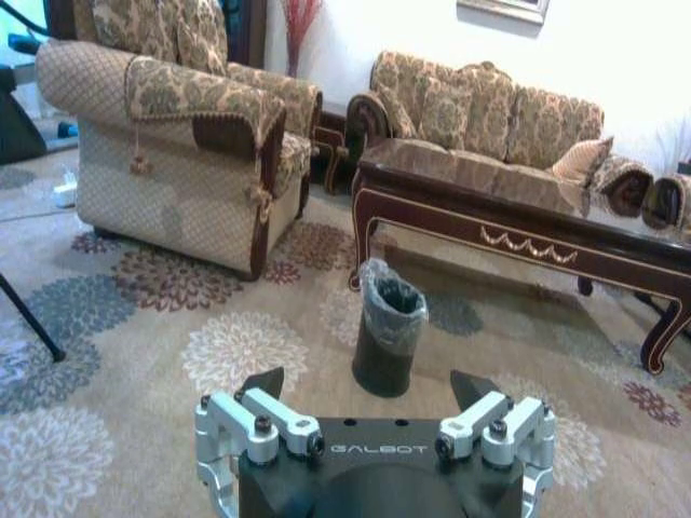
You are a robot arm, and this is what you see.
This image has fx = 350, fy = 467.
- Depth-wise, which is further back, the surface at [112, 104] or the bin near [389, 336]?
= surface at [112, 104]
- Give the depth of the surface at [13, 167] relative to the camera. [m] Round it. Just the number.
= 2.2
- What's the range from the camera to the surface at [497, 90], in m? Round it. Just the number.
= 3.1
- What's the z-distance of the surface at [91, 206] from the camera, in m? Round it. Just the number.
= 1.7
